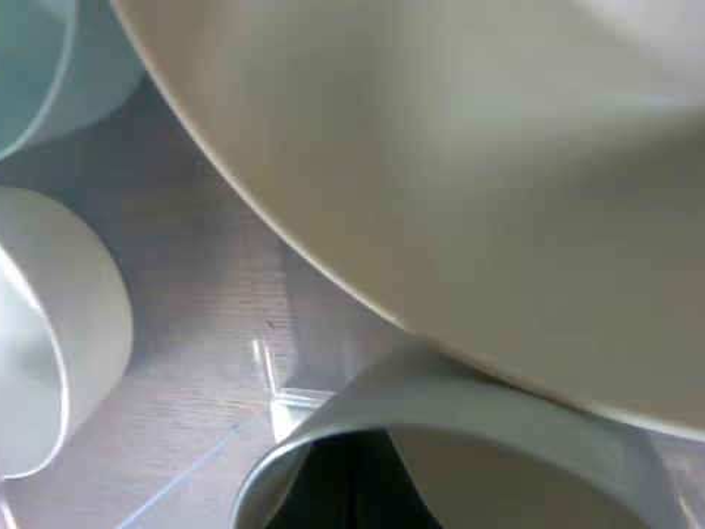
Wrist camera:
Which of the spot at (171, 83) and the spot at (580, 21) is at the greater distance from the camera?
the spot at (580, 21)
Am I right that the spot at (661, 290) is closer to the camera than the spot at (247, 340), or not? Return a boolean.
true
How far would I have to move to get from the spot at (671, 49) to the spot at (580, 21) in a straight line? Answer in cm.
around 1.8 centimetres
